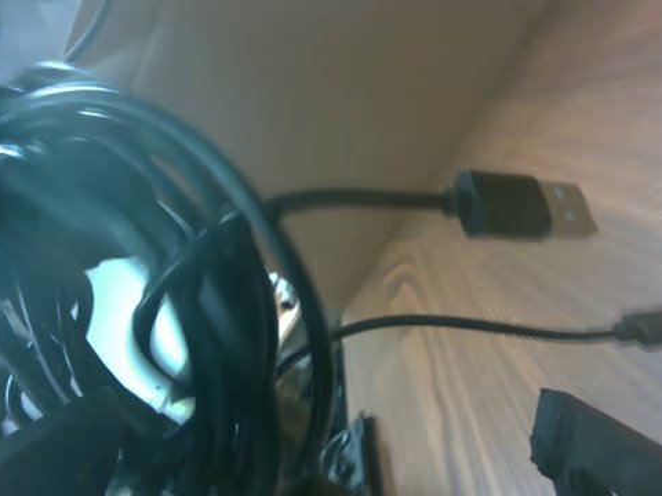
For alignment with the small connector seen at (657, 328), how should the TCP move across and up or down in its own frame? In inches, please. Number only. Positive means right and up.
8.0, -3.6
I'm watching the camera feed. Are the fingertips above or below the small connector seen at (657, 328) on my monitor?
below
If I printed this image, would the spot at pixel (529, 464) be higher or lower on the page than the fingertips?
lower
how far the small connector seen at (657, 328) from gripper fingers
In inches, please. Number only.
10.8
